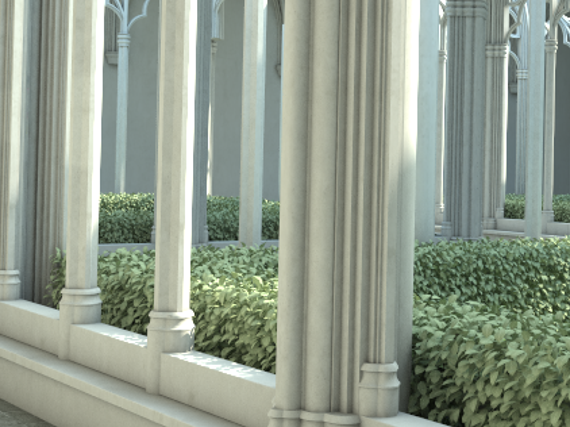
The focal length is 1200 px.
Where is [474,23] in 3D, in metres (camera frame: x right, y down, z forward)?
(2.77, -2.77, 17.25)

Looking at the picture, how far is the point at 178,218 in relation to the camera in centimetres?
664

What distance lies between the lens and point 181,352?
6.65 meters

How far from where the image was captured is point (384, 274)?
198 inches

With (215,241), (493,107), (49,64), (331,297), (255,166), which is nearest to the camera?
(331,297)

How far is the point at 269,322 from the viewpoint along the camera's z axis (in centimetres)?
646

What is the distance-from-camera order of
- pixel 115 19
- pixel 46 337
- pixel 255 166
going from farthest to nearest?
1. pixel 115 19
2. pixel 255 166
3. pixel 46 337

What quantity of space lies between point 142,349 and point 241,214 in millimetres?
3586

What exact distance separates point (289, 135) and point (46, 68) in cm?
452

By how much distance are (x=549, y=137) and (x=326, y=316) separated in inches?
712

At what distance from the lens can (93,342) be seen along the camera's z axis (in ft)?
24.4

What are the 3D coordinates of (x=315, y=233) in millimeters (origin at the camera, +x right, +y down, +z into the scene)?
(131, 82, 5103)

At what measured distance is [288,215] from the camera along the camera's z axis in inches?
202

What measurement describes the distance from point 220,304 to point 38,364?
130 centimetres

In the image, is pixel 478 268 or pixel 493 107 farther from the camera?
pixel 493 107

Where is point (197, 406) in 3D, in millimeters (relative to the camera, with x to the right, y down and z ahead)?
(-440, 984, 6287)

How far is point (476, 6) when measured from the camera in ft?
56.4

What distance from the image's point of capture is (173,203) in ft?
21.8

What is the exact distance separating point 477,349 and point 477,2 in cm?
1253

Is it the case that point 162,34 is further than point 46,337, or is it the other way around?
point 46,337

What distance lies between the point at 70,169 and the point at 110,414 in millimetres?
1715

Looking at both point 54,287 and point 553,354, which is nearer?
point 553,354

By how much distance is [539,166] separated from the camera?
12035 millimetres
